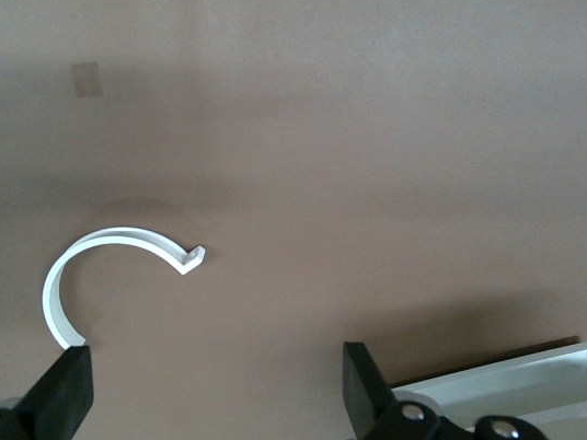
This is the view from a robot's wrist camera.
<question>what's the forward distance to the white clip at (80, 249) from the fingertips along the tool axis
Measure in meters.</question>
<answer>0.244 m</answer>
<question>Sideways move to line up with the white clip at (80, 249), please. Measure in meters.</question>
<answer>0.150 m left</answer>
